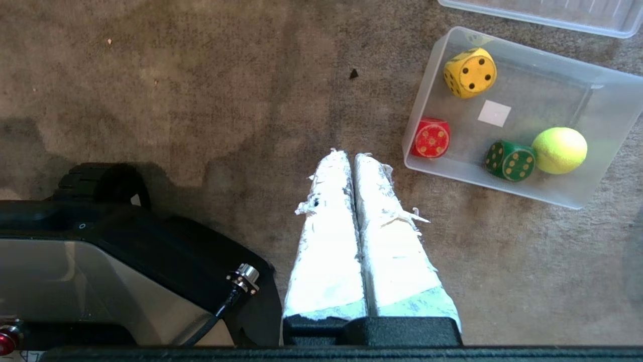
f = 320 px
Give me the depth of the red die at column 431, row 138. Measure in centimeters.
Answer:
44 centimeters.
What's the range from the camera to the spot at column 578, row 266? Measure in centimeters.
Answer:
57 centimeters.
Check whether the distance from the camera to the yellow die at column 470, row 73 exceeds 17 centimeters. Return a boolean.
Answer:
True
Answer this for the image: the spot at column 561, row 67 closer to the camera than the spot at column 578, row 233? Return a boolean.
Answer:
True
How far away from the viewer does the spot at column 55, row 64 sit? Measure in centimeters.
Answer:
47 centimeters.
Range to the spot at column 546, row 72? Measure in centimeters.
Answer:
45 centimeters.
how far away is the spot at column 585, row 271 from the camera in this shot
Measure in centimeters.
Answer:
57 centimeters.
